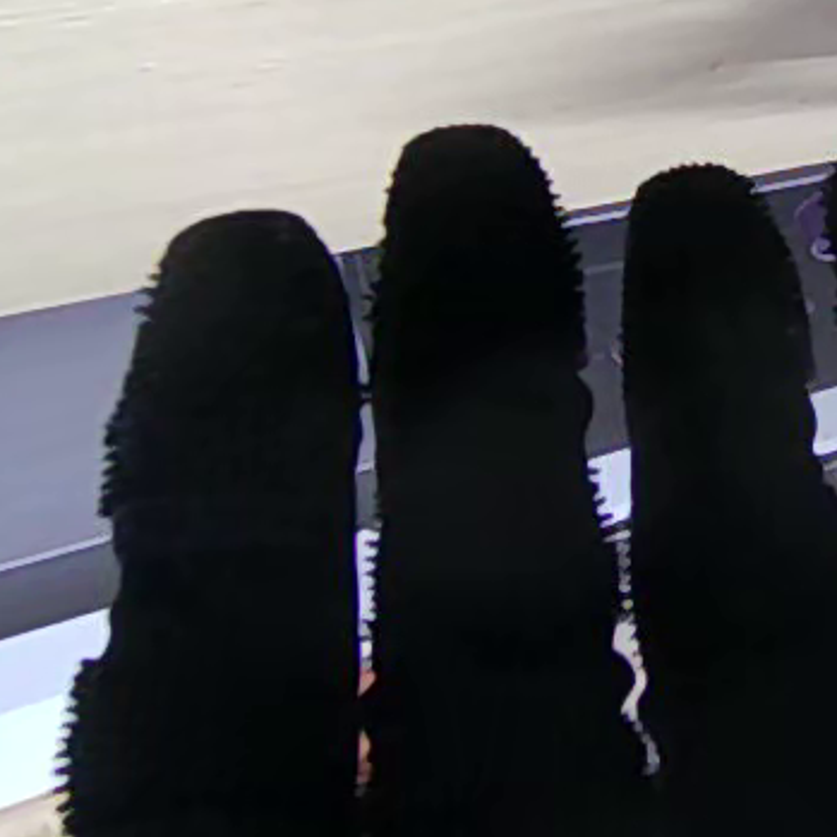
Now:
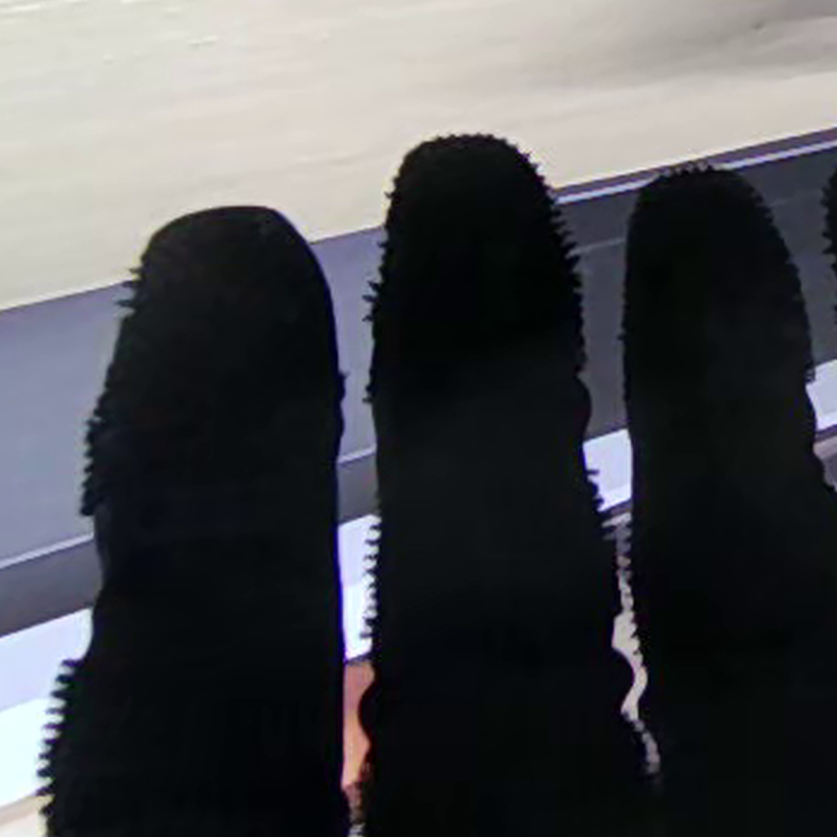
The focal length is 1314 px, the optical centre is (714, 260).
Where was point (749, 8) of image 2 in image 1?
[704, 49]
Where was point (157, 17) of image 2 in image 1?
[95, 44]
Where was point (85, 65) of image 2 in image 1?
[22, 89]
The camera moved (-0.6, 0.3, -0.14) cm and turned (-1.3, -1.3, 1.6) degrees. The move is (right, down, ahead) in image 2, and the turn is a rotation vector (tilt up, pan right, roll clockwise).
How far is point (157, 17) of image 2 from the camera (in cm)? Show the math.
Same point in image 1: (95, 44)
Lens distortion: small
With the camera's turn undone = (95, 44) rotated by (1.3, 1.3, -1.6) degrees = (123, 33)
Disparity in x = 123 - 157 = -34 px
Pixels from centre = 123 - 714 = -591 px
Depth = (focal length × move right - pixels from centre × move ahead) / disparity = (1314 × (-0.6) - (-591) × (-0.14)) / (-34) = (-788.4 - 82.74) / (-34) = -871.14 / (-34) = 25.6 cm
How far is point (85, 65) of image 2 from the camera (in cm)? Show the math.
Same point in image 1: (22, 89)
Lens distortion: small
With the camera's turn undone = (22, 89) rotated by (1.3, 1.3, -1.6) degrees = (53, 80)
Disparity in x = 53 - 85 = -32 px
Pixels from centre = 53 - 714 = -661 px
Depth = (focal length × move right - pixels from centre × move ahead) / disparity = (1314 × (-0.6) - (-661) × (-0.14)) / (-32) = (-788.4 - 92.54) / (-32) = -880.94 / (-32) = 27.5 cm
